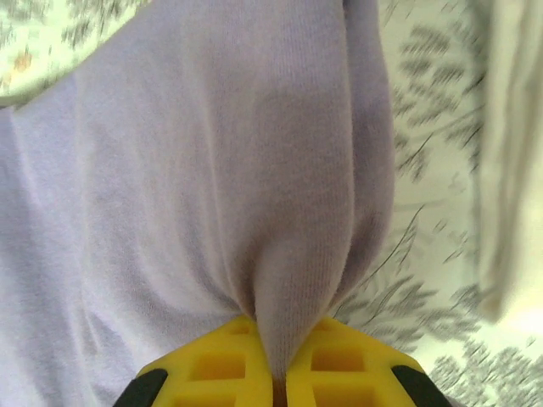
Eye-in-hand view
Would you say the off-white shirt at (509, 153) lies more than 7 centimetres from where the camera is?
Yes
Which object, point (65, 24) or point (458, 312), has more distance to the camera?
Point (65, 24)
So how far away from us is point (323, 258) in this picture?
7.5 centimetres
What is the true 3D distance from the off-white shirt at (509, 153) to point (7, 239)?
26.3 centimetres
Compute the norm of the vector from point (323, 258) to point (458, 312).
12.5 centimetres
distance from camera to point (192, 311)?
15.2 centimetres
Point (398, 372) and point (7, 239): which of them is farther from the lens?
Point (7, 239)
